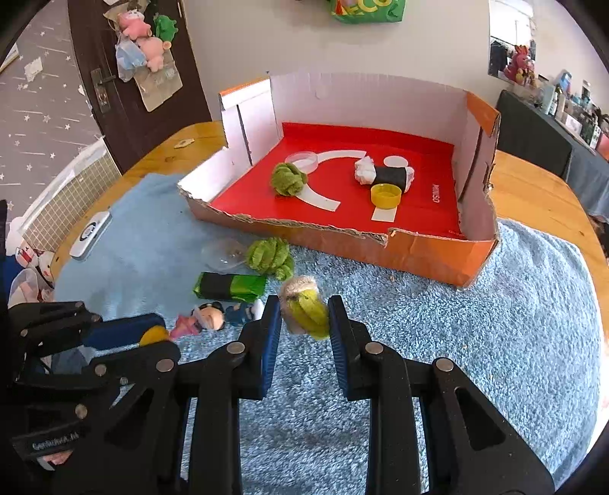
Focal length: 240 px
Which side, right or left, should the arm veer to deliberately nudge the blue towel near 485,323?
right
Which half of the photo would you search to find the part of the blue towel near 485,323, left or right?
right
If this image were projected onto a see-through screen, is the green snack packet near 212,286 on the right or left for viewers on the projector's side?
left
